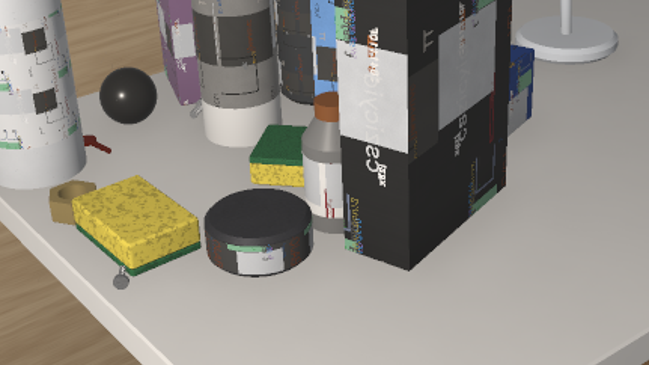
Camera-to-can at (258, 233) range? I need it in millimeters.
roughly 821 millimeters

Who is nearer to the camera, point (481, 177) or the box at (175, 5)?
point (481, 177)

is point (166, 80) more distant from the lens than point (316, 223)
yes

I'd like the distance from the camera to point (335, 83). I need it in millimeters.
roughly 1007 millimeters

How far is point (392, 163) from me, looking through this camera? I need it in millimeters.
roughly 792 millimeters

